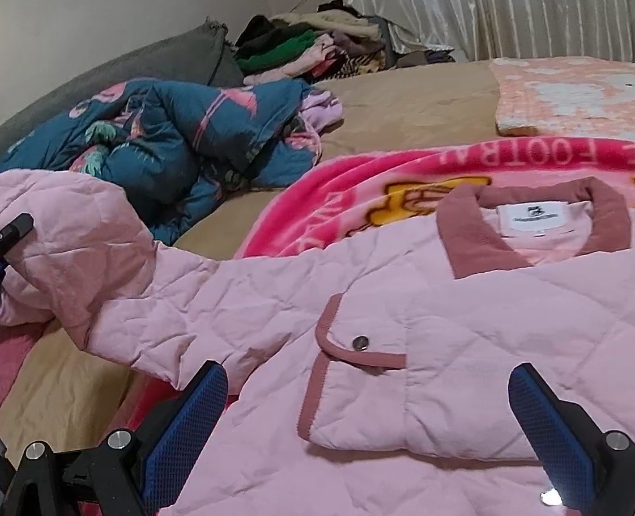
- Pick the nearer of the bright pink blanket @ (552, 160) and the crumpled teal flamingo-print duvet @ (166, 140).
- Going with the bright pink blanket.
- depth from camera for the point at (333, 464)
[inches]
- Approximately 8.7 inches.
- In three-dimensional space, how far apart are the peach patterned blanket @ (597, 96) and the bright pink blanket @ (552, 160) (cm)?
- It comes to 51.9 centimetres.
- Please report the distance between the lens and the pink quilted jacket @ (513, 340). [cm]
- Somewhere near 21.1 centimetres.
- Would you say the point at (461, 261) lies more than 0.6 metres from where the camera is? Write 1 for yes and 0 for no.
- 0
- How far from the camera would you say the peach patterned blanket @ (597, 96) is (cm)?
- Its depth is about 63.6 centimetres.
